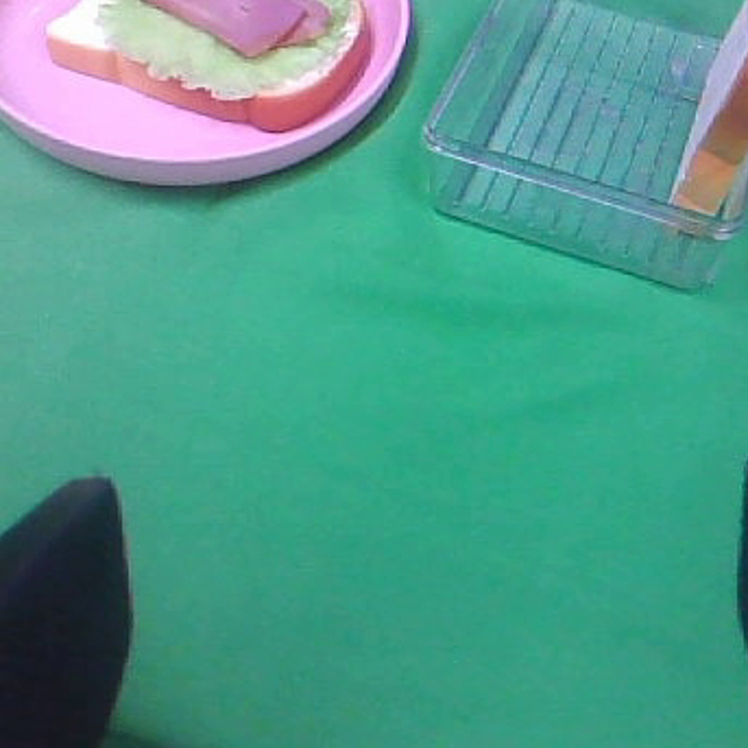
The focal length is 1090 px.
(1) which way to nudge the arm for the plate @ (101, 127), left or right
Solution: Going by the photo, left.
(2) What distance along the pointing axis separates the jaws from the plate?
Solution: 14.9 inches ahead.
